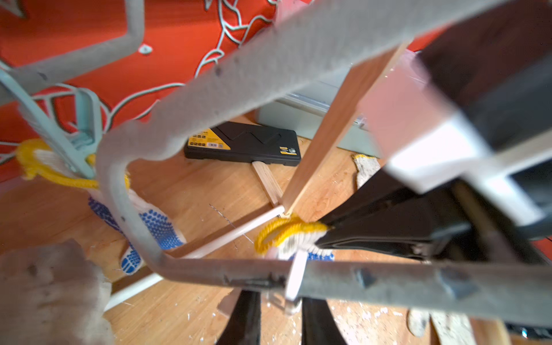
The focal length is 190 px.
> what's the real distance the black case seen at (244, 143) to the pale clip seen at (294, 279)
Round it. Use a full sentence.
The 3D distance between the black case seen at (244, 143) and the pale clip seen at (294, 279) comes to 36 cm.
> what's the real distance the spot at pixel (322, 203) to the spot at pixel (131, 71)
Round it. Use a full sentence.
The 3D distance between the spot at pixel (322, 203) and the spot at pixel (131, 71) comes to 42 cm.
> what's the real distance the spot at pixel (199, 44) to the spot at pixel (186, 222)
Round it. Use a full sentence.
The 3D distance between the spot at pixel (199, 44) and the spot at pixel (186, 222) comes to 32 cm.
> what's the real distance the spot at pixel (228, 139) to the spot at pixel (425, 131)
Round it. Use a full sentence.
The 3D distance between the spot at pixel (228, 139) and the spot at pixel (425, 131) comes to 38 cm.
> Say the depth of the pale clip seen at (294, 279). Round it. Use a full sentence.
The estimated depth of the pale clip seen at (294, 279) from the camera is 7 cm.
